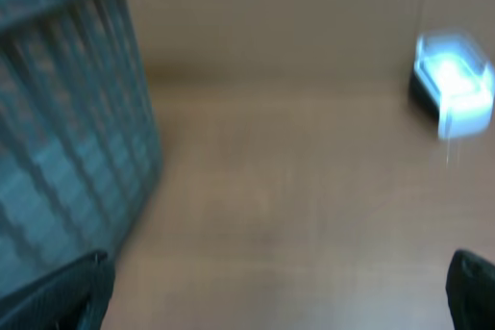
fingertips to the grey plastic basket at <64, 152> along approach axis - 5.8 in
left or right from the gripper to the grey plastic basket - left
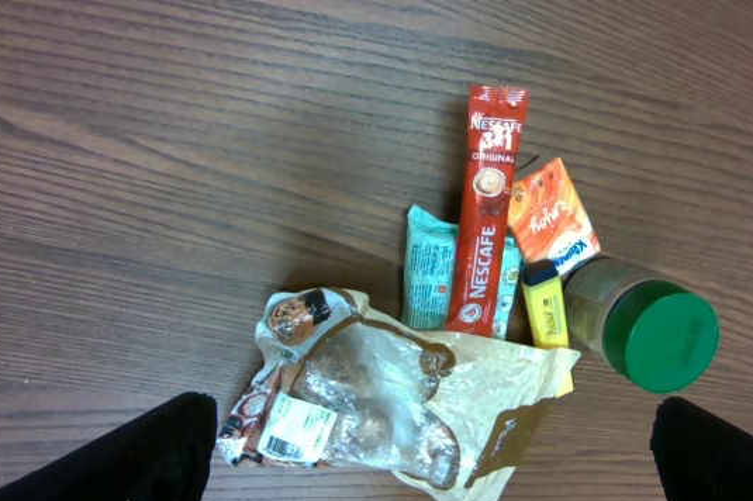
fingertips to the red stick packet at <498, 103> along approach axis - 7.5 in
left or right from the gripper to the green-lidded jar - right
